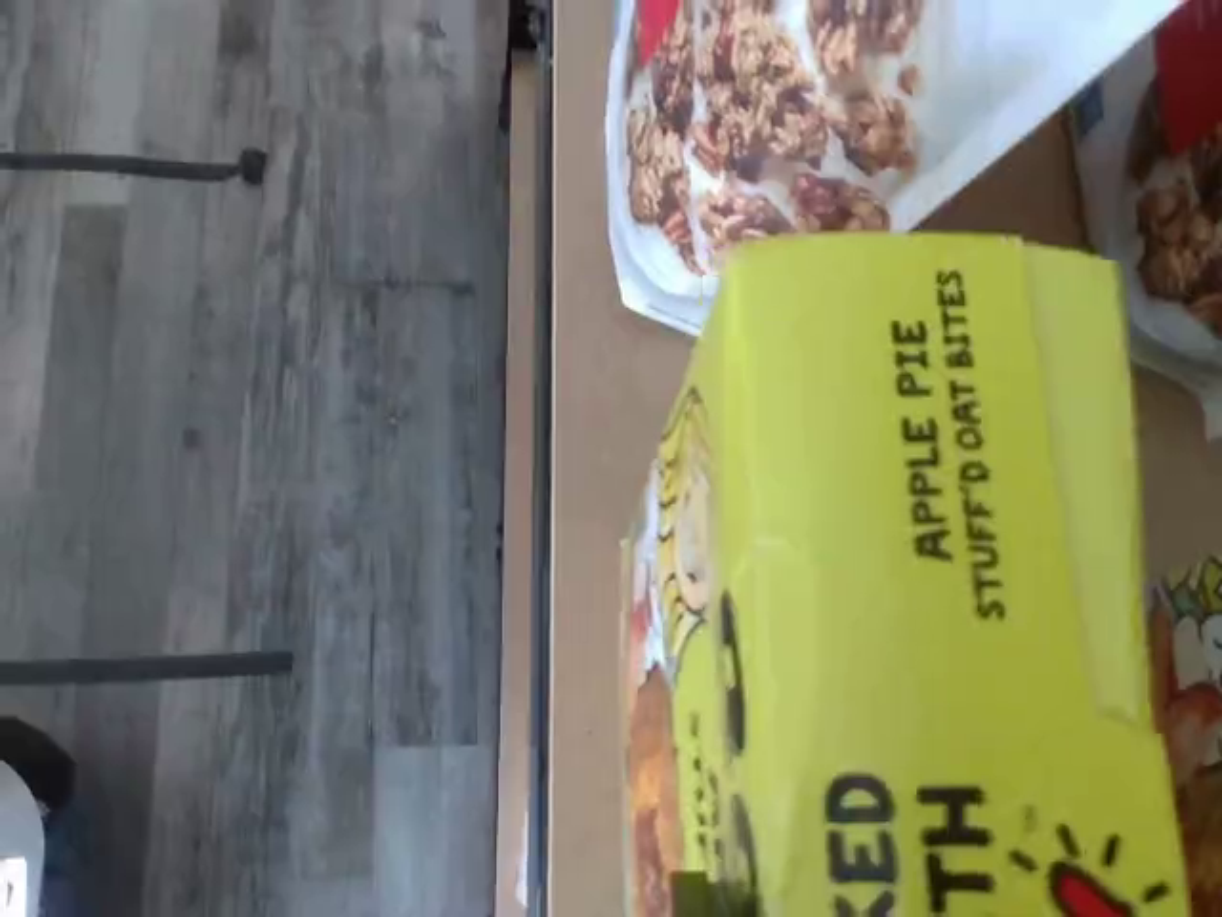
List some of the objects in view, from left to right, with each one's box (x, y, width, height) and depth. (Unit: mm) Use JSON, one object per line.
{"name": "white granola bag", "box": [605, 0, 573, 332], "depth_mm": 229}
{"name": "white granola bag", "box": [1073, 0, 149, 439], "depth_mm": 288}

